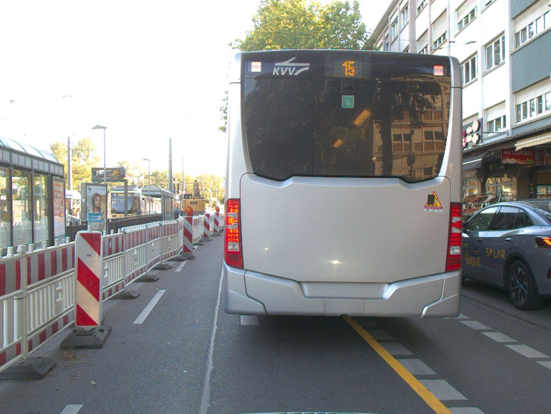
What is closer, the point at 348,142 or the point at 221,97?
the point at 348,142

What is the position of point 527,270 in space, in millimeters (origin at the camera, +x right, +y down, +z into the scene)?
(3757, 891, 8278)

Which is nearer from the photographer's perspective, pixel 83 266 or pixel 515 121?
pixel 83 266

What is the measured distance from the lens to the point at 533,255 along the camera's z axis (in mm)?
8134

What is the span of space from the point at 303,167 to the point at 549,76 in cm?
1697

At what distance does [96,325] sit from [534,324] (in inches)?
222

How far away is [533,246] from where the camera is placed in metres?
8.14

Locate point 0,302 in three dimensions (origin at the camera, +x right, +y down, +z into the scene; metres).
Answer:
(-2.21, 0.73, 4.55)

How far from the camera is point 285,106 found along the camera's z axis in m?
5.72

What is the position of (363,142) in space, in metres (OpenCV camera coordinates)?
(0.90, -0.62, 5.70)

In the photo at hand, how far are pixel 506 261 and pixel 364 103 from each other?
15.3 ft

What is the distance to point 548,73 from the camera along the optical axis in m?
19.4

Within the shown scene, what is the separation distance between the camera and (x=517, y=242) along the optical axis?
28.1 feet

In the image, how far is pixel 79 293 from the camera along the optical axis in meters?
6.39

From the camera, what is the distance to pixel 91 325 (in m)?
6.40

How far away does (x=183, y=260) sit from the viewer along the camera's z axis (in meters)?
15.9

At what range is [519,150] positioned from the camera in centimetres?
1979

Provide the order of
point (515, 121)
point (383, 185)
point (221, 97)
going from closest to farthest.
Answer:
point (383, 185) → point (515, 121) → point (221, 97)

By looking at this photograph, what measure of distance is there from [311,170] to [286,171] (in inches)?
10.0

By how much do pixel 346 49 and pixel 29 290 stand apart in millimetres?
3791

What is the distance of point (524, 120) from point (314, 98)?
1843cm

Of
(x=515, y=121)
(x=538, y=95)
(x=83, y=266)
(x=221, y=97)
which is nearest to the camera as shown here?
(x=83, y=266)
